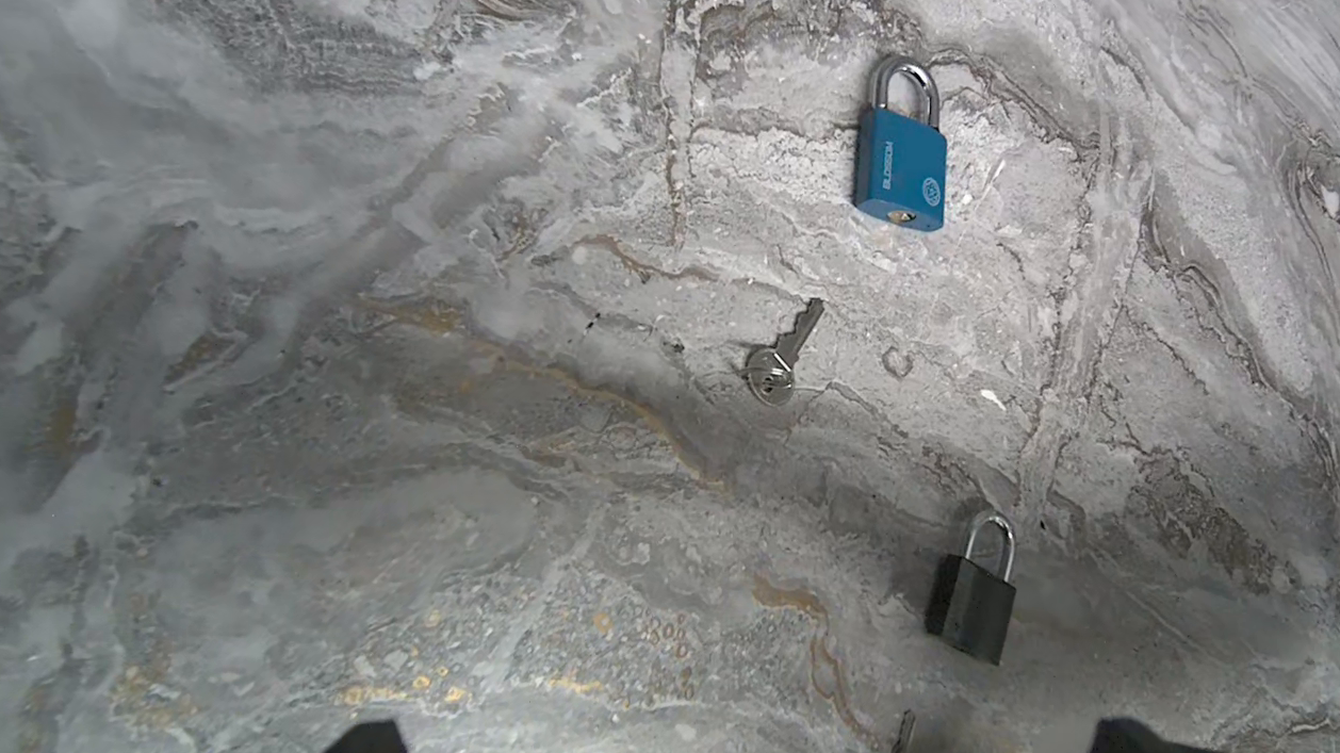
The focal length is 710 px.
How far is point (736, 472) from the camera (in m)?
0.23
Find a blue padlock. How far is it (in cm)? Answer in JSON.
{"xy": [899, 163], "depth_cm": 26.5}
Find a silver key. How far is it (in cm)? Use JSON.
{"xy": [771, 362], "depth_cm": 24.4}
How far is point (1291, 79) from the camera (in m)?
0.45
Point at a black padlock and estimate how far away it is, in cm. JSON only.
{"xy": [970, 598], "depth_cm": 26.1}
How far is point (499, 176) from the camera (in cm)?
20.9
